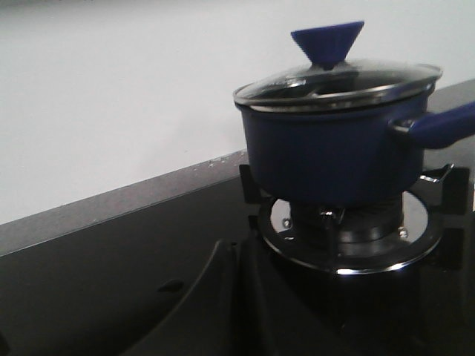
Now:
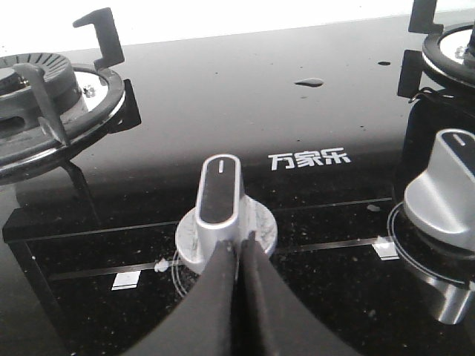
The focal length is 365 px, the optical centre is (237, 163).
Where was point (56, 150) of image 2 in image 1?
out of view
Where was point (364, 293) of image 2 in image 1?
out of view
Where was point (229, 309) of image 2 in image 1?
on the gripper
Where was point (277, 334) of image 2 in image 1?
on the gripper
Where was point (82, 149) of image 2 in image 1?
out of view
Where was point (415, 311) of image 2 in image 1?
out of view
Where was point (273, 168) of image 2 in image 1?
out of view
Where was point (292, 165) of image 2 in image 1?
out of view
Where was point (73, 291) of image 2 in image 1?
out of view
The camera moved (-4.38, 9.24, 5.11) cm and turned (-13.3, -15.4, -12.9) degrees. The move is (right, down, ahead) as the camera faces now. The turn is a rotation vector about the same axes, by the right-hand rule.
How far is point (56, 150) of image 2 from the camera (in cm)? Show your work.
In image 1: out of view, so can't triangulate
Depth by eye ~ 24.9 cm
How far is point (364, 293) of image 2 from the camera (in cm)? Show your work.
In image 1: out of view, so can't triangulate
Depth by eye ~ 14.5 cm
